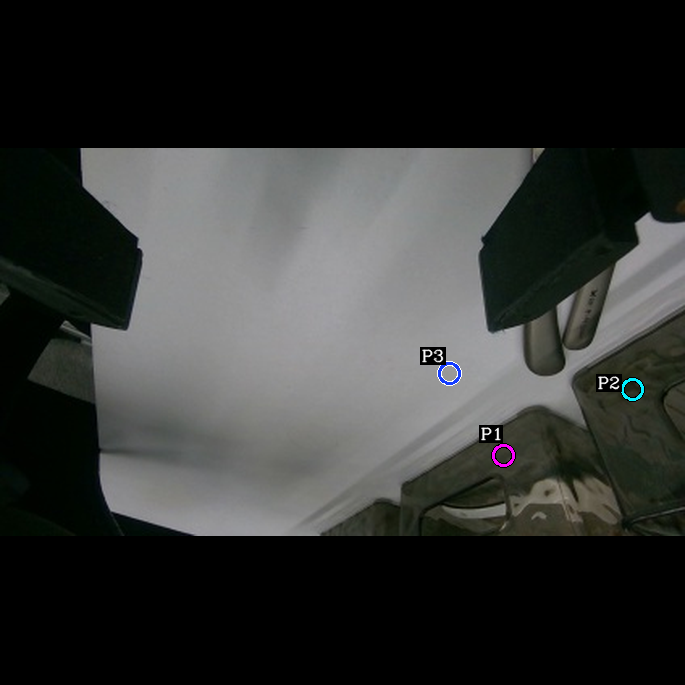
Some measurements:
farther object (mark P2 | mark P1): mark P1
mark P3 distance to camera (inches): 8.1
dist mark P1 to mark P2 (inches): 3.2
